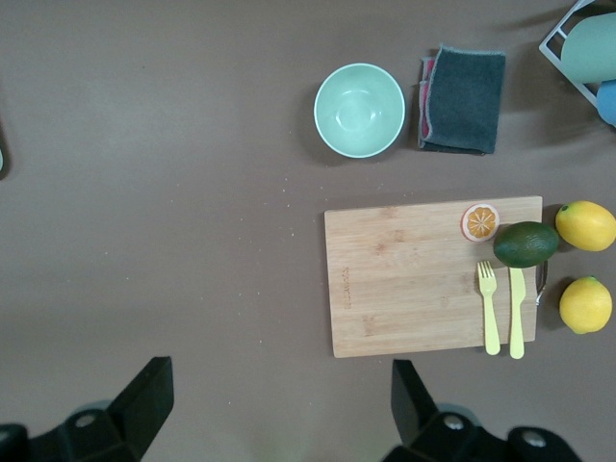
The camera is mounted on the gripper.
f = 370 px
far object the spot at pixel <31, 120> vs the spot at pixel <473, 367>: the spot at pixel <473, 367>
the spot at pixel <577, 227> distance from viewpoint: 53.2 cm
depth reading for the spot at pixel <258, 218>: 56.4 cm
the spot at pixel <499, 345> depth estimate: 59.0 cm
